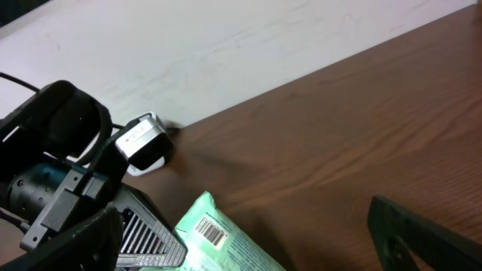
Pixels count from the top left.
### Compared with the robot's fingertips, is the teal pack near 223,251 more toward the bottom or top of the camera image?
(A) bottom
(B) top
A

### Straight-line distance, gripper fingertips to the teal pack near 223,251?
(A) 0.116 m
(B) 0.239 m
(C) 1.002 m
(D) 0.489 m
A

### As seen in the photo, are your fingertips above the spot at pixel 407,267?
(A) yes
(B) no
A

